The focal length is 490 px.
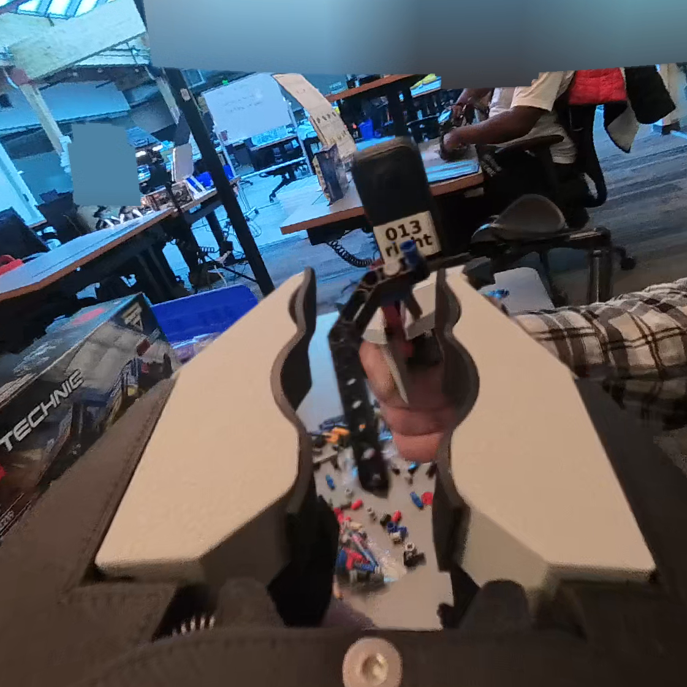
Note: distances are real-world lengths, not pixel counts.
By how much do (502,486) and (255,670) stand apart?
0.040m

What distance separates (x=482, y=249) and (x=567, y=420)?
73.2 centimetres

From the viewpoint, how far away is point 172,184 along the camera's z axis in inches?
130.78

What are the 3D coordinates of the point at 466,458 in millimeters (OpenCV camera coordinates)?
(20, 18, 77)

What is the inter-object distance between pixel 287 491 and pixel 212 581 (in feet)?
0.048

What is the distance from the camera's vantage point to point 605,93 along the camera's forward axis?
65.27 inches

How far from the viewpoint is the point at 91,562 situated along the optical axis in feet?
0.218

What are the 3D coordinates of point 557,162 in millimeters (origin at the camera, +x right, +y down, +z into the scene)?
(855, -724, 1863)

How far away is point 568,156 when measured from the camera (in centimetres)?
186.1

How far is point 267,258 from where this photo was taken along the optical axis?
4.301m

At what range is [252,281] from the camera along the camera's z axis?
3.795 m

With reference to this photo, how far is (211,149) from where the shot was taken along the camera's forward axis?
158.8 cm

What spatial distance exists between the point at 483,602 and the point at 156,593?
0.039m

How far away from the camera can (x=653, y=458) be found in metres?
0.074

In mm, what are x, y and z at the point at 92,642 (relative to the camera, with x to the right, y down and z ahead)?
(-27, 33, 58)

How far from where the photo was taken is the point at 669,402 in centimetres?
36.2
